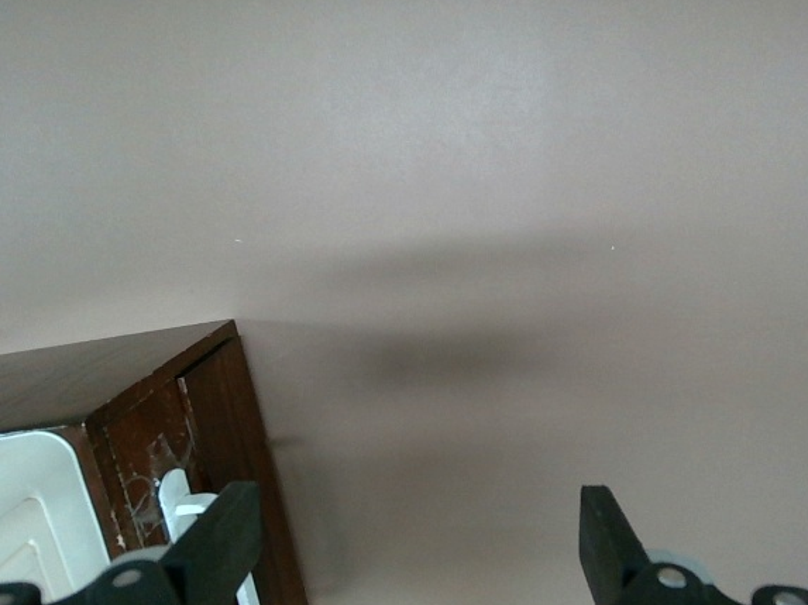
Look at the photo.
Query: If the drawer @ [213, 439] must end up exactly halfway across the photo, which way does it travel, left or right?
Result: Right.
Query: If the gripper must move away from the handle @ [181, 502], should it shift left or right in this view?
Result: Right.
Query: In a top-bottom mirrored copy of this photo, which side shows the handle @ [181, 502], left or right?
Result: Left.
